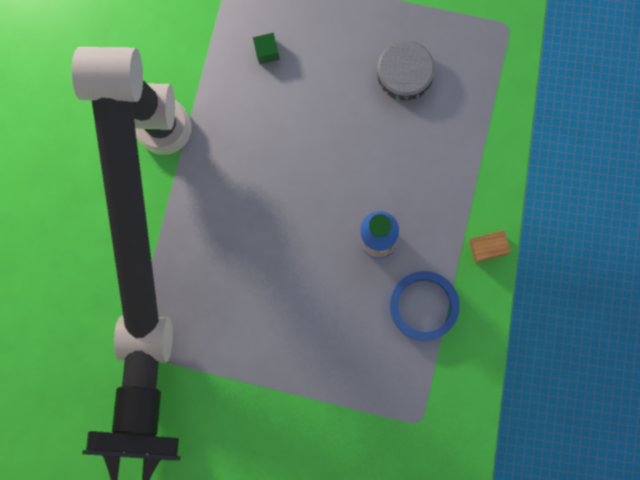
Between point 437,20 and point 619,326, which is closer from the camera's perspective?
point 437,20

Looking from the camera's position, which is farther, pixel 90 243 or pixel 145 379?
pixel 90 243

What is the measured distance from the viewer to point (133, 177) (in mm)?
1164

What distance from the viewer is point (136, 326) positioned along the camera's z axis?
4.187 ft

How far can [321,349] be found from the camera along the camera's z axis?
135.9 centimetres

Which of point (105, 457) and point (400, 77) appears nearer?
point (105, 457)

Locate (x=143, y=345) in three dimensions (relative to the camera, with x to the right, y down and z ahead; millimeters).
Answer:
(-245, 146, 1286)

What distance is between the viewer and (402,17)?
142.2 cm

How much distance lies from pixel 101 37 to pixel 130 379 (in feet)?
1.767

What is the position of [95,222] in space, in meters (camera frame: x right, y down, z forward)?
(-0.339, -0.026, 1.403)

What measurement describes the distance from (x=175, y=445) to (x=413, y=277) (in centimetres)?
41.2

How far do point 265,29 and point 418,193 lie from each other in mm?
347

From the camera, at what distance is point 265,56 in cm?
139.4

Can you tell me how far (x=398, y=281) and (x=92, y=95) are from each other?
52.4 cm

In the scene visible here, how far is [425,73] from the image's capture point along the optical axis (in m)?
1.372

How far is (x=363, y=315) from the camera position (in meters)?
1.362

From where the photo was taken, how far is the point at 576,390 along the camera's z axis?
6.563ft
